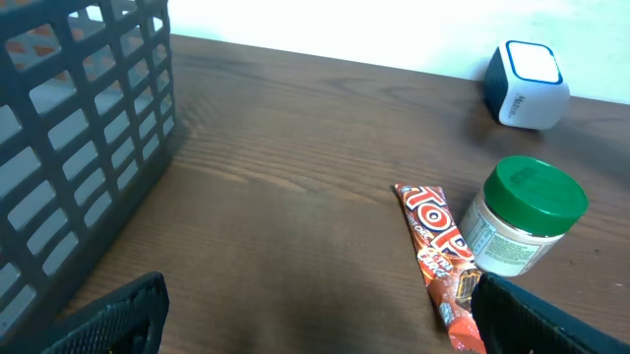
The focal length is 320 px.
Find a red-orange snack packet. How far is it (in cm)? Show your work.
Pixel: (451, 273)
Opposite edges: (423, 274), (472, 257)
Size in the image = sqrt((472 - 423)^2 + (274 - 257)^2) = 52 px
Actual size: about 4.1 cm
Depth = focal length * actual size / size in the image = 320 * 4.1 / 52 = 25.2 cm
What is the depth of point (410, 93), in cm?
50.9
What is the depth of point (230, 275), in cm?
24.6
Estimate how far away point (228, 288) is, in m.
0.239
